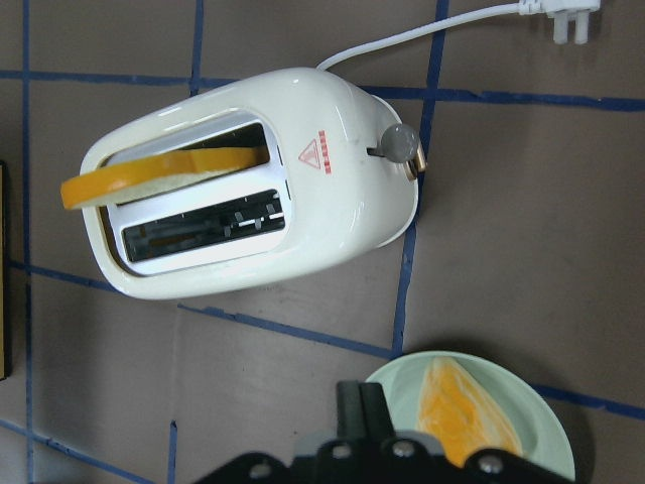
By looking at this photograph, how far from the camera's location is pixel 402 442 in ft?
0.38

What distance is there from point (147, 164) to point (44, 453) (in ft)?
1.91

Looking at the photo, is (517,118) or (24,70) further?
(24,70)

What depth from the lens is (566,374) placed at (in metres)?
0.39

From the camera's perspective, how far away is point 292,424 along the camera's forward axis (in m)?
0.49

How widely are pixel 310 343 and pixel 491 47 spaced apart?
0.32m

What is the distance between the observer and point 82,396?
0.60 metres

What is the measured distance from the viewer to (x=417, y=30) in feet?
1.30

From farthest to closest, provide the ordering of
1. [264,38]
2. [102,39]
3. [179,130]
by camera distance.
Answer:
[102,39] > [264,38] > [179,130]

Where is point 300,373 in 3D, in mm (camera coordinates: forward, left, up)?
(482, 24, -135)

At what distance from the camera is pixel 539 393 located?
0.40 meters

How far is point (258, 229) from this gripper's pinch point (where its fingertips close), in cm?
16.9

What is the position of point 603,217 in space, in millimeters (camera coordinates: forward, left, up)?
(370, -220, 20)

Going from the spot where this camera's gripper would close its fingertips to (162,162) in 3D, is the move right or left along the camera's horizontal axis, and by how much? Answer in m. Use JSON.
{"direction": "left", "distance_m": 0.100}

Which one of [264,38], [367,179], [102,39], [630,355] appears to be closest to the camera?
[367,179]

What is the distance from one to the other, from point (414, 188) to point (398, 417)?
0.714ft

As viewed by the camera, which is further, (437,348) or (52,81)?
(52,81)

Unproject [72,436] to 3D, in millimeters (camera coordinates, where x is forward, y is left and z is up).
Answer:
(613, 332, -255)

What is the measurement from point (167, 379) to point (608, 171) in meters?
0.49

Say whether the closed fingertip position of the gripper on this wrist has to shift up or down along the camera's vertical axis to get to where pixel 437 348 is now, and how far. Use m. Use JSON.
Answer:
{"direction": "down", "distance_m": 0.039}

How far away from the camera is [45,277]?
1.948 feet

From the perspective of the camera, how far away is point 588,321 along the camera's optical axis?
383 mm

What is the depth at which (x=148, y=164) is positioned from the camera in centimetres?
25.2

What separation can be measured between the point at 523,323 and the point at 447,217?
0.362ft

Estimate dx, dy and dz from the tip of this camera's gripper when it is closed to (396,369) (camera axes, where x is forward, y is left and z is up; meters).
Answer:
(0.267, -0.054, -0.059)

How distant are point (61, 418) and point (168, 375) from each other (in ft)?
0.65

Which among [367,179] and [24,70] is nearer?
[367,179]
